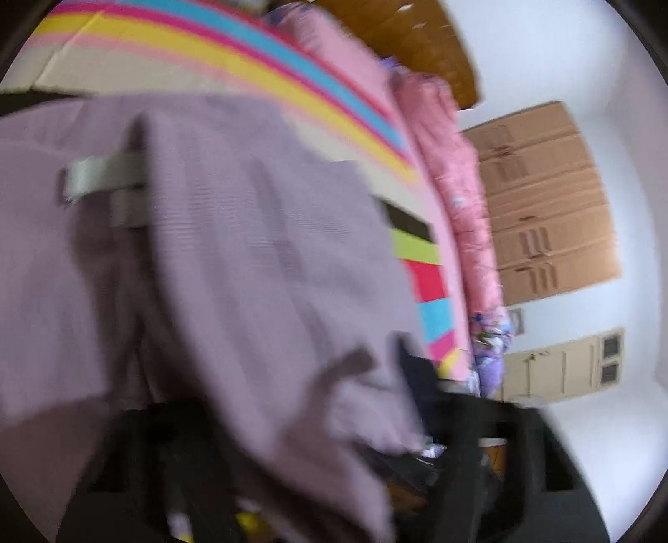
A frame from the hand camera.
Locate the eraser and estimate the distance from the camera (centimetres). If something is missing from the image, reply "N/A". N/A
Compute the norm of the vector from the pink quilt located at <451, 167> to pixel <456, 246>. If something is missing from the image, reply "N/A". Just about 34.8 centimetres.
